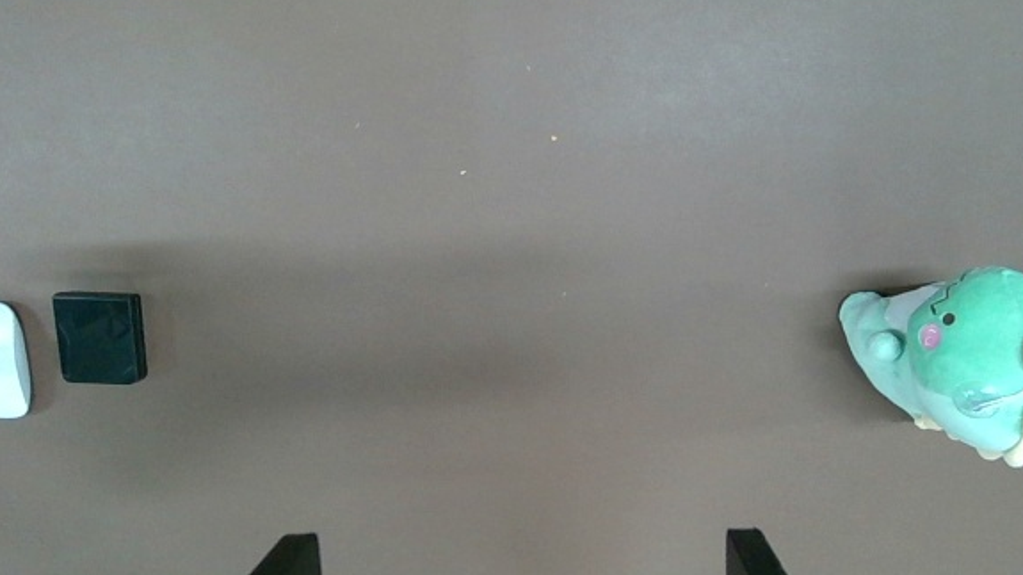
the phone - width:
7.7 centimeters.
